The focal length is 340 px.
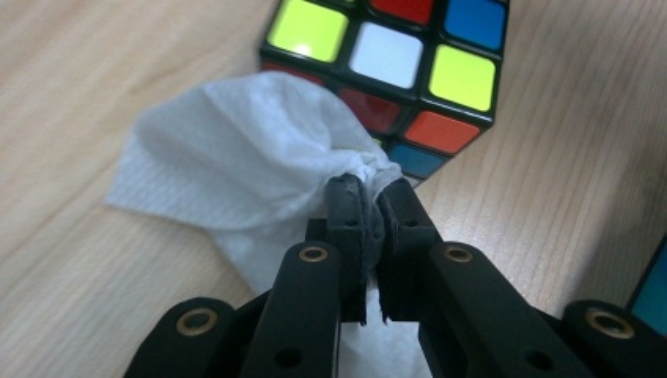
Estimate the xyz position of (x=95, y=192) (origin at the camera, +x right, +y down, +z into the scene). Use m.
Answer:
(-0.081, 0.001, 0.115)

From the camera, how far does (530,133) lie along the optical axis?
144mm

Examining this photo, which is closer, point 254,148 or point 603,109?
point 254,148

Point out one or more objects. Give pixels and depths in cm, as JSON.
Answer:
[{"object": "cube", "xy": [394, 63], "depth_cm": 10.1}, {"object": "crumpled white wipe", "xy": [236, 158], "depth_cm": 9.3}]

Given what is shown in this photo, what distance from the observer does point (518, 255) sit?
0.421ft

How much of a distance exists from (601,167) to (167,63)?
184 mm

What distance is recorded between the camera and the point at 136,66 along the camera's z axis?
0.425 feet

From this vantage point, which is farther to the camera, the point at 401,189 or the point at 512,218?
the point at 512,218

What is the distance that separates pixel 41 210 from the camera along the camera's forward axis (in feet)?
0.364

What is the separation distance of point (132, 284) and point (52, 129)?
63 millimetres

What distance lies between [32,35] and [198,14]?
61 millimetres

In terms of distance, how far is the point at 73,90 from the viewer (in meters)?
0.124

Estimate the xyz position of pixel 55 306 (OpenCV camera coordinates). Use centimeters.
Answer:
(-8.5, 3.6, 10.4)

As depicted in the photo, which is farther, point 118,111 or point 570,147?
point 570,147

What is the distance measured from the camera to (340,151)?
3.47 inches

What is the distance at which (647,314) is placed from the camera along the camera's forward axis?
116mm

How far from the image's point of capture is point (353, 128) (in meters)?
0.088

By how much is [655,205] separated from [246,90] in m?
0.171
